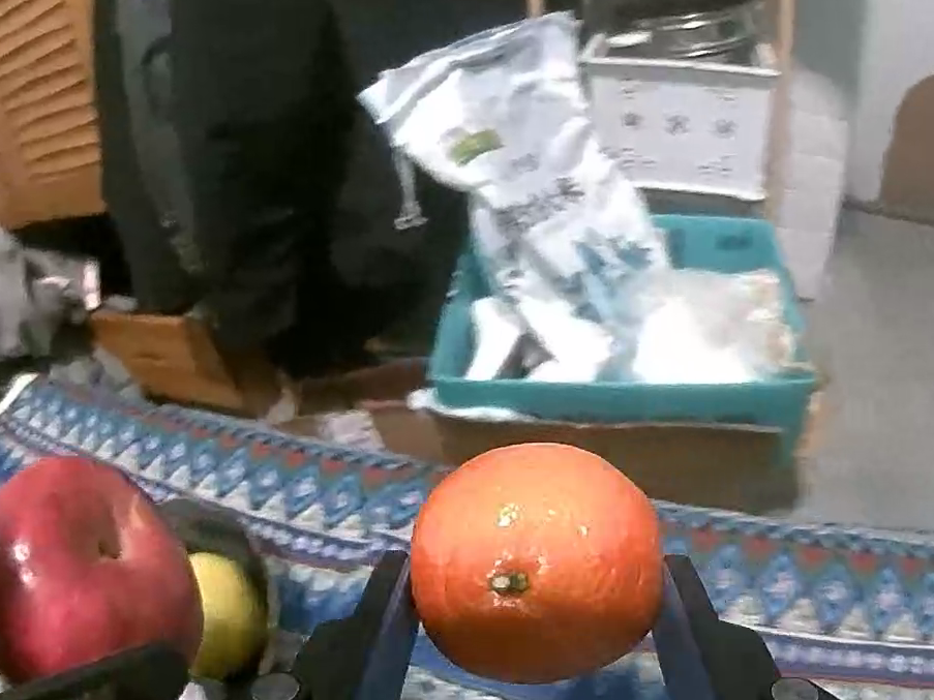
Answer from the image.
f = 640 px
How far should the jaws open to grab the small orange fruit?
4.1cm.

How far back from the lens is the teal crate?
70.8cm.

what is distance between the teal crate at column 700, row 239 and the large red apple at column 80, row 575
70.3cm.

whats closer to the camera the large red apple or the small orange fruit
The small orange fruit.

